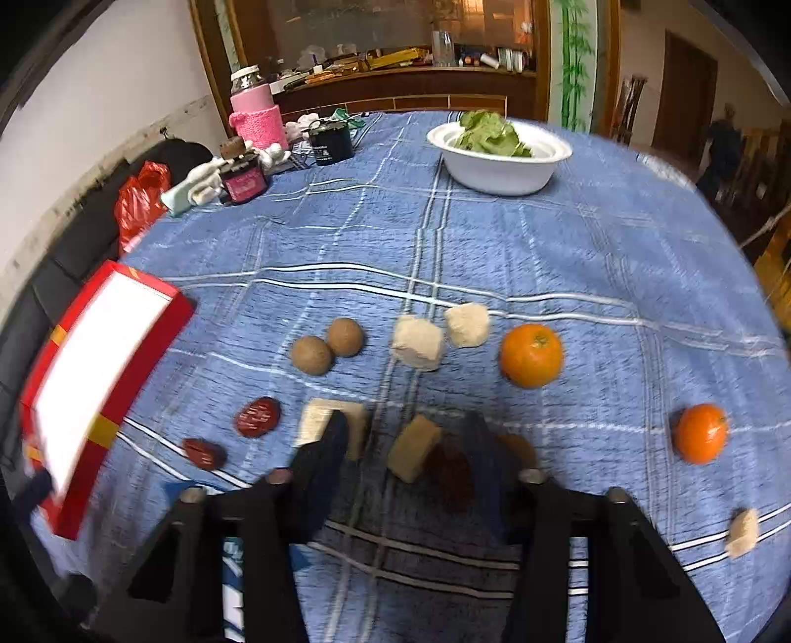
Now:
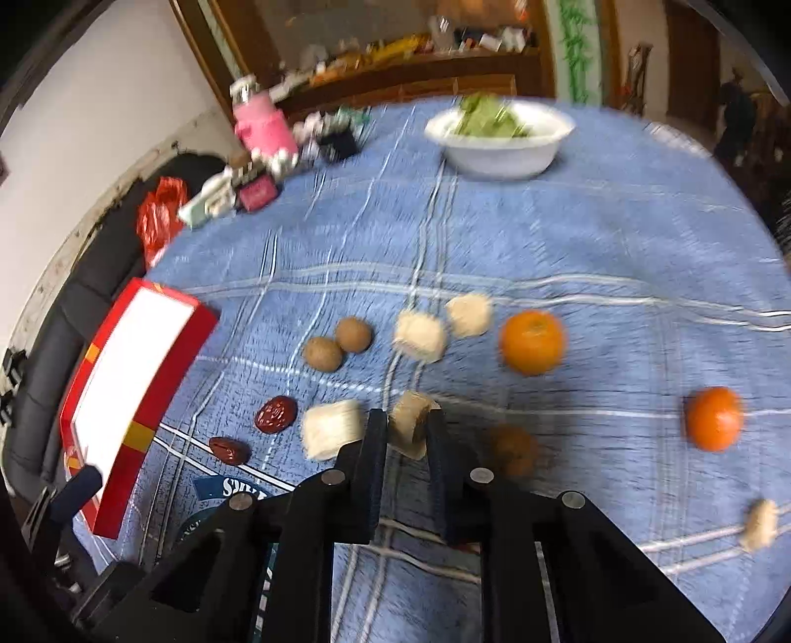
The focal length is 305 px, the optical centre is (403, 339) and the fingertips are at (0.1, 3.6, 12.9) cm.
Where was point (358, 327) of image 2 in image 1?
[350, 330]
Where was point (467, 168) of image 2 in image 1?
[463, 181]
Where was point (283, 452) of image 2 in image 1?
[264, 459]
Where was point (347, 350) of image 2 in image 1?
[337, 354]
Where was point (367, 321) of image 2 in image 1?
[360, 324]
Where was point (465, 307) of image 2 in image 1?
[464, 317]
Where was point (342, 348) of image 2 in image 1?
[332, 351]
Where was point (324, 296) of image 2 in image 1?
[312, 295]
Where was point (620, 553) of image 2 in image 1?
[653, 549]
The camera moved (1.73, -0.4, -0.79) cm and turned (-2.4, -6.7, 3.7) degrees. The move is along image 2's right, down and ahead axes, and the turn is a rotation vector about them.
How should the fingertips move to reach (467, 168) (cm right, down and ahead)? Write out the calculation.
Match in image 1: (463, 181)
Lens distortion: too large to triangulate
Estimated depth ≈ 26.2 cm
Right of the camera ≈ 6.3 cm
Down from the camera ≈ -16.9 cm
Offset = (right, down, depth) − fingertips = (6.3, -16.9, 26.2) − (0.1, 3.6, 12.9) = (6.2, -20.5, 13.3) cm
Between the fingers? no
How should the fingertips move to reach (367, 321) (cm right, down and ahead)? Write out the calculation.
Match in image 1: (360, 324)
Lens distortion: small
Corrected for the turn = (360, 324) rotated by (2.4, 6.7, -3.7) degrees = (395, 313)
Parallax in x = 395 − 367 = 28 px
Pixels from centre = 395 − 403 = -8 px
Depth = (focal length × move right − pixels from centre × move ahead) / parallax = (305 × 1.73 − (-8) × (-0.79)) / 28 = (527.65 − 6.32) / 28 = 521.33 / 28 = 18.6 cm
Right of the camera = (x − centre x) × depth / focal length = (367 − 403) × 18.6 / 305 = -2.2 cm
Down from the camera = (y − centre y) × depth / focal length = (321 − 339) × 18.6 / 305 = -1.1 cm
Offset = (right, down, depth) − fingertips = (-2.2, -1.1, 18.6) − (0.1, 3.6, 12.9) = (-2.3, -4.7, 5.7) cm
Between the fingers? no
